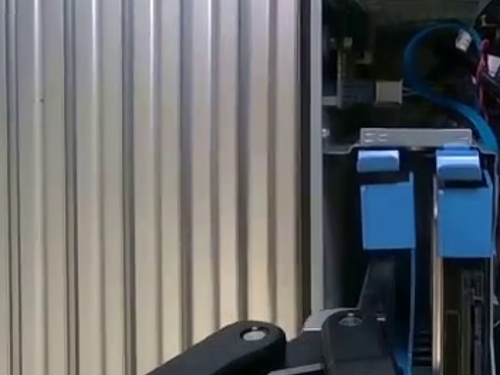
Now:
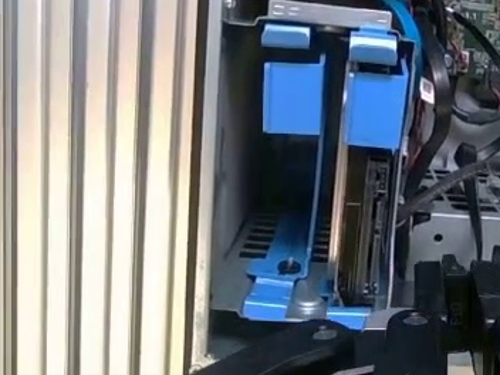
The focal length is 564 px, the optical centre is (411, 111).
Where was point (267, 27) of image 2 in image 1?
[361, 154]
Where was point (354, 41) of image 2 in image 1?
[440, 161]
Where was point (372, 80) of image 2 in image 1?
[460, 194]
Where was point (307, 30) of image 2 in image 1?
[396, 153]
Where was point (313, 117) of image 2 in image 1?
[407, 231]
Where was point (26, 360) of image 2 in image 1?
out of view
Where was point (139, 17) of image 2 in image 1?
[236, 139]
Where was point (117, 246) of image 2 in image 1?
hidden
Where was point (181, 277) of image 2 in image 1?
out of view
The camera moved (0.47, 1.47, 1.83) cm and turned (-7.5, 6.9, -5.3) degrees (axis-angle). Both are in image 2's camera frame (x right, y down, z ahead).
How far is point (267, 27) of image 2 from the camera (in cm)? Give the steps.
Same point in image 1: (361, 154)
Lens distortion: small
Without the rotation = (361, 154) rotated by (7.5, -6.9, 5.3) degrees = (291, 72)
Parallax in y = 72 - 27 = 45 px
Pixels from centre = 72 - 111 = -39 px
Depth = (focal length × move down - pixels from centre × move ahead) / parallax = (564 × 1.47 - (-39) × 1.83) / 45 = (829.08 - (-71.37)) / 45 = 900.45 / 45 = 20.0 cm
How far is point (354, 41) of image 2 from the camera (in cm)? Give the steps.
Same point in image 1: (440, 161)
Lens distortion: small
Without the rotation = (440, 161) rotated by (7.5, -6.9, 5.3) degrees = (371, 86)
Parallax in y = 86 - 41 = 45 px
Pixels from centre = 86 - 111 = -25 px
Depth = (focal length × move down - pixels from centre × move ahead) / parallax = (564 × 1.47 - (-25) × 1.83) / 45 = (829.08 - (-45.75)) / 45 = 874.83 / 45 = 19.4 cm
